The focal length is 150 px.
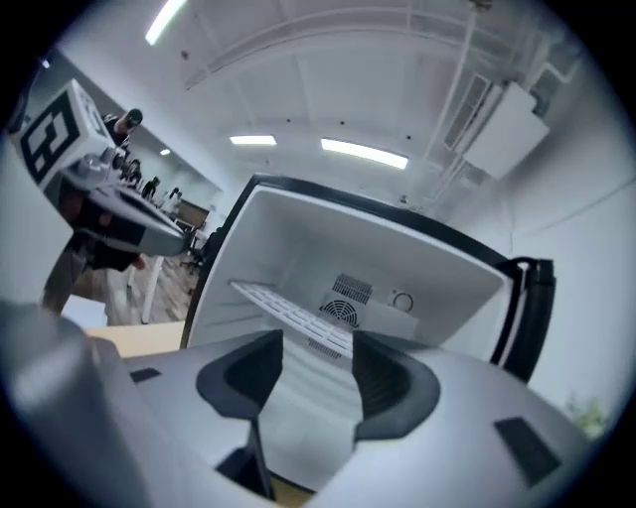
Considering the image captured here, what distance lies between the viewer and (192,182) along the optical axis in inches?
121.84

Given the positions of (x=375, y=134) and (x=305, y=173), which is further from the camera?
(x=305, y=173)

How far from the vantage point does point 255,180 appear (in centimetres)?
21.9

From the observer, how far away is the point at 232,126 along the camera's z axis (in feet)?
8.18

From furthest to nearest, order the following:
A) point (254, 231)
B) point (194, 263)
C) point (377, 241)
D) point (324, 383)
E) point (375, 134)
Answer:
point (194, 263)
point (375, 134)
point (324, 383)
point (254, 231)
point (377, 241)

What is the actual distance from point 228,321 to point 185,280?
9.172 ft

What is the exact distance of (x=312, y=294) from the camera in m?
0.36

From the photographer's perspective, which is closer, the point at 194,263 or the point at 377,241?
the point at 377,241

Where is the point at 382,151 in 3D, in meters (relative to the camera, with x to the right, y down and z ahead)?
(0.791, -1.318, 1.582)

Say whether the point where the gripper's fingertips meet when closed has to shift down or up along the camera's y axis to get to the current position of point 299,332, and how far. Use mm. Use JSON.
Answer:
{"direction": "down", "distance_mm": 139}

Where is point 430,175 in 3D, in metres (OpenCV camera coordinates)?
(1.765, -1.278, 1.878)

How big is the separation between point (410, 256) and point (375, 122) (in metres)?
2.57

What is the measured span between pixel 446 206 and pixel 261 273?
3.24 meters

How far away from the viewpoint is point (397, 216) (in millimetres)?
153

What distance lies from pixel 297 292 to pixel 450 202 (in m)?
3.11

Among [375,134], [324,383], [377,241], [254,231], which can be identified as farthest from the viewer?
[375,134]

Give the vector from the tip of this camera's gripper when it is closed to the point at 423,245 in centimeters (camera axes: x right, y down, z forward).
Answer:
(12.3, -6.4, 3.9)

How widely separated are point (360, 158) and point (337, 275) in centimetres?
275.4

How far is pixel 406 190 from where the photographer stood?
2.43 meters

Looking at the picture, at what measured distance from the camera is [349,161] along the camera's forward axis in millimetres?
2490

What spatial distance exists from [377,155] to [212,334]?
2262 mm

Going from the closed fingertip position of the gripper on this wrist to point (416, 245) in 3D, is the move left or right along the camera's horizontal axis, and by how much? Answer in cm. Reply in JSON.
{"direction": "right", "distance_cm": 11.8}

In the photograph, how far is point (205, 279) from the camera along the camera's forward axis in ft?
0.65

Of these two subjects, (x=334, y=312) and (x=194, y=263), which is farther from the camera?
(x=194, y=263)

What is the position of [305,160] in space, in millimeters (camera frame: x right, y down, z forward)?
(-289, -2022, 2847)

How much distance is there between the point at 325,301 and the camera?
34.9cm

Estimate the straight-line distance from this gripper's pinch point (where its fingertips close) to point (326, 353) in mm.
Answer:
282
